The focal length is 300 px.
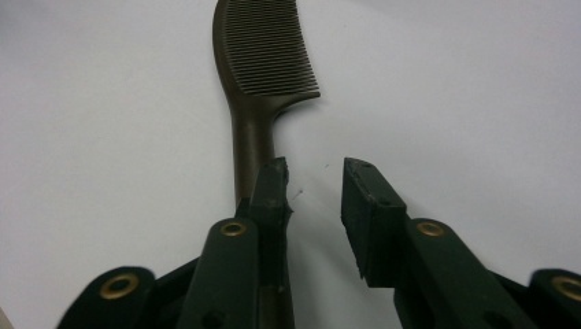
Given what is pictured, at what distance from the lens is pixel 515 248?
0.116 metres

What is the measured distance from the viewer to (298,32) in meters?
0.170

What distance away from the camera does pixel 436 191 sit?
12.9cm

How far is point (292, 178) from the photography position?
0.455 feet

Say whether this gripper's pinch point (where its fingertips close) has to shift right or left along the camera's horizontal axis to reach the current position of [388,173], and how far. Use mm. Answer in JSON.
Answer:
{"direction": "right", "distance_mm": 36}

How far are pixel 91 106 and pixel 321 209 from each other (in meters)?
0.143

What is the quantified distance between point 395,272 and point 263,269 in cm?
3.3

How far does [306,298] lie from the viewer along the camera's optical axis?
0.118 meters

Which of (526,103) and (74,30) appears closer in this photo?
(526,103)

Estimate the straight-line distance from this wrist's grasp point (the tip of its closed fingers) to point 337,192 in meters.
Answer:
0.025

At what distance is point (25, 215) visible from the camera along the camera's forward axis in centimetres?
14.6

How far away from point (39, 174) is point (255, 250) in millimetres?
155

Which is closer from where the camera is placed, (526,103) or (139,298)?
(139,298)

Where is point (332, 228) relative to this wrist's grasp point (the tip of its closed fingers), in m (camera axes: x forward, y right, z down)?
(0.015, 0.009, 0.021)

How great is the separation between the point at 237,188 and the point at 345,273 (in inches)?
2.22

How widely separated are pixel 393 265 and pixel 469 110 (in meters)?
0.104

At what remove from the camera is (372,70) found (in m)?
0.158

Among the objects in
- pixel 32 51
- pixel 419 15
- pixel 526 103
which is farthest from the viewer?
pixel 32 51

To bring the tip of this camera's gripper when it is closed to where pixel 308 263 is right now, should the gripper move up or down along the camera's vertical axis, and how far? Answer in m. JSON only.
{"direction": "down", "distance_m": 0.035}

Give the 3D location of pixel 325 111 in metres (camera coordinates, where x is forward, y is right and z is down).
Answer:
(0.151, 0.018, -0.026)

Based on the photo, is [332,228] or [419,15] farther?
[419,15]

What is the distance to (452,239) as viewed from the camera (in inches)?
2.61

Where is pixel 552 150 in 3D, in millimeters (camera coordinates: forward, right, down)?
(130, 116, -6)

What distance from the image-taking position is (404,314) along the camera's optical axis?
0.069 metres

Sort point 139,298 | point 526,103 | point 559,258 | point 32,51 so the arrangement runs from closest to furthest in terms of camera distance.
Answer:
1. point 139,298
2. point 559,258
3. point 526,103
4. point 32,51

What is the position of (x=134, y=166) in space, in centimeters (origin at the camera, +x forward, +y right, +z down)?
(15.1, -7.9, 0.1)

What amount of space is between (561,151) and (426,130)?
56mm
